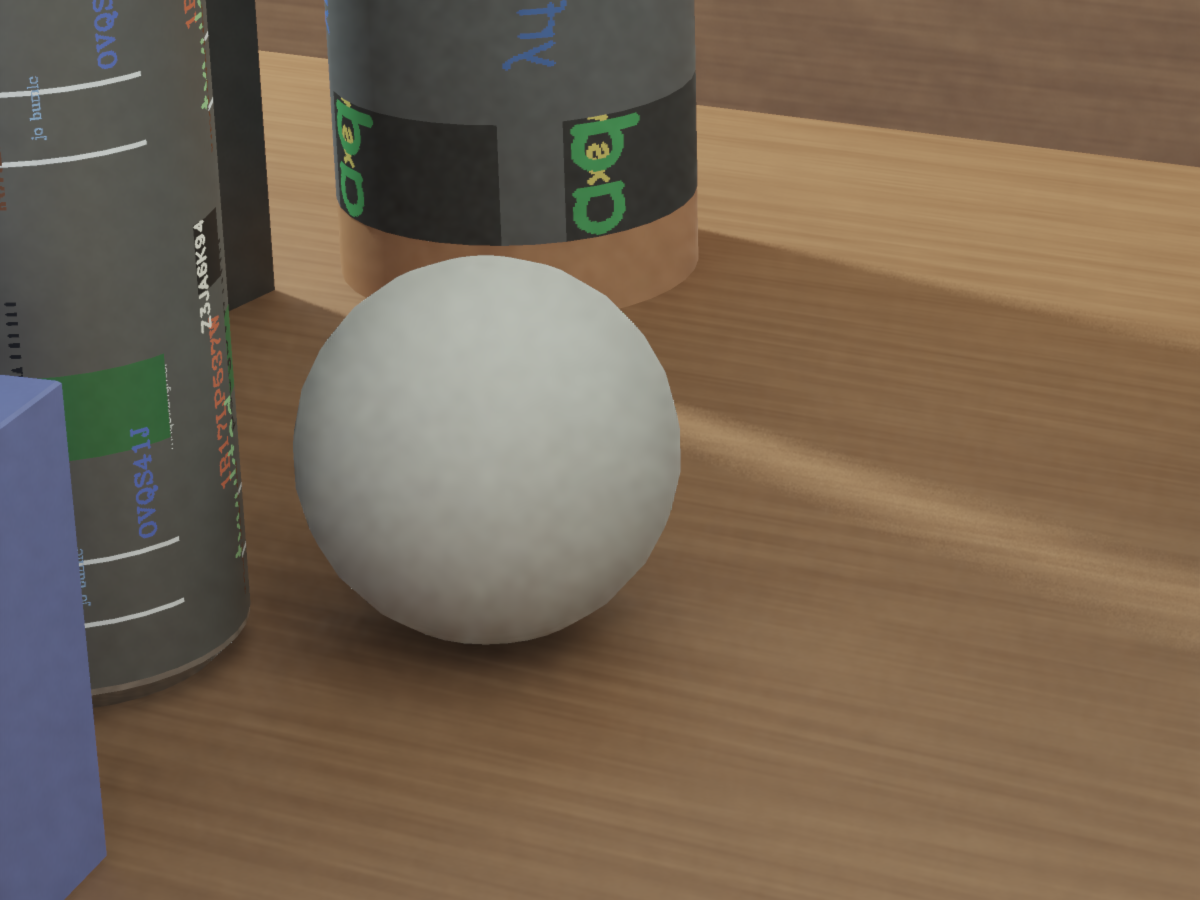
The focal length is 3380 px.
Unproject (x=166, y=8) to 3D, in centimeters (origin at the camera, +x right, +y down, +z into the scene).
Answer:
(-5.8, -5.9, 45.3)

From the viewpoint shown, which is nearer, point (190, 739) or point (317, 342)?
point (190, 739)

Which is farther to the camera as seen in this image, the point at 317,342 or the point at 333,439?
the point at 317,342

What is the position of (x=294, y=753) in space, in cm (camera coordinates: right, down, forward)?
(-4.2, 4.2, 46.9)

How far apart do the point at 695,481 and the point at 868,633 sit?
64mm

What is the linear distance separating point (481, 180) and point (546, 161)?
1.2cm

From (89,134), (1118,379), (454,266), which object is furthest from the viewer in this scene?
(1118,379)

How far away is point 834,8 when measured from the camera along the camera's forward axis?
35.60 inches

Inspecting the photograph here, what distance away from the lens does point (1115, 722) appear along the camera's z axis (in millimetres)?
471

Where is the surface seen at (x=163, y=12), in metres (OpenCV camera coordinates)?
(-0.059, -0.059, 0.453)

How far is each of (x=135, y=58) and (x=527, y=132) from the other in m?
0.17

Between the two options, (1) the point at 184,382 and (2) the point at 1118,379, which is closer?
(1) the point at 184,382

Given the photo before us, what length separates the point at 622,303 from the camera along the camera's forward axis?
0.63 m

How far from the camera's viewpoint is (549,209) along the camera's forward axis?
24.34 inches

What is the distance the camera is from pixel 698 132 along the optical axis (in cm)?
73.2

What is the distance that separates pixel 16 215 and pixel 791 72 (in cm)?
49.0

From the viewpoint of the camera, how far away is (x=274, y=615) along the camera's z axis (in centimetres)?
51.1

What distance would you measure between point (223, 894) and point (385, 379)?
0.260 ft

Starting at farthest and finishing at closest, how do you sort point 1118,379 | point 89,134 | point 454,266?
point 1118,379
point 454,266
point 89,134

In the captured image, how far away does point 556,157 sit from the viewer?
2.017 feet

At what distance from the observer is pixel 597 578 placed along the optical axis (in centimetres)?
48.1

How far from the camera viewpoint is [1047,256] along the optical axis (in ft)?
2.14

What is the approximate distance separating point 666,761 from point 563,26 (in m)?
0.19
